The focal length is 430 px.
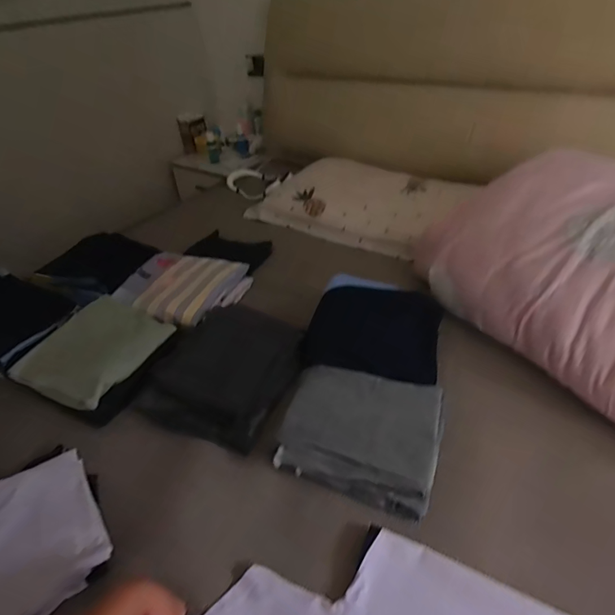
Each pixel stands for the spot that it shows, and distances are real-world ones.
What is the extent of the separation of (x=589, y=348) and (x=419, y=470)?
0.362m

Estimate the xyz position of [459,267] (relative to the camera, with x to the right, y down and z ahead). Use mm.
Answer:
(318, -83, 905)

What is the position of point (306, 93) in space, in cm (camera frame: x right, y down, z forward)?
(-0.4, -82.1, 162.5)

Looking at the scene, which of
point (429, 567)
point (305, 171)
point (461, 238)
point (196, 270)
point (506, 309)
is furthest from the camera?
point (305, 171)

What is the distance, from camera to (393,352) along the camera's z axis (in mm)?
1038

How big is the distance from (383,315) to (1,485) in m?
0.800

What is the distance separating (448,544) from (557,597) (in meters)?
0.141

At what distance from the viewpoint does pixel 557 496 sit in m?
0.639

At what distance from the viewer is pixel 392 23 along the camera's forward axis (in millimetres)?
1595

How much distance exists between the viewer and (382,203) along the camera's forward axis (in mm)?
1323

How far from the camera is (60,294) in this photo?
1.061 metres

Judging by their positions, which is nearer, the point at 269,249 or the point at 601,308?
the point at 601,308

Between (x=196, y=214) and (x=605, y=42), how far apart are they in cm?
134.7

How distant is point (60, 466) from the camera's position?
2.330 feet

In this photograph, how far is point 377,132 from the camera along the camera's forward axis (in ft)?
5.778

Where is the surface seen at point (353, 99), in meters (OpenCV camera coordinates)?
(0.183, -0.829, 1.690)

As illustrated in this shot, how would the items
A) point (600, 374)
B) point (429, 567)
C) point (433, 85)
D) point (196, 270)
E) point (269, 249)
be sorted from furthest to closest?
1. point (433, 85)
2. point (269, 249)
3. point (196, 270)
4. point (600, 374)
5. point (429, 567)

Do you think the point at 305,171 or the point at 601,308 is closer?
the point at 601,308

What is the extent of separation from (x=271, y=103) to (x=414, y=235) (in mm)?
848

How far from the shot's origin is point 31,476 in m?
0.688

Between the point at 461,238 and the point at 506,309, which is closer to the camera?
the point at 506,309

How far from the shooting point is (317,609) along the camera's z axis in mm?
549

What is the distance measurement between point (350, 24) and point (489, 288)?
3.938ft
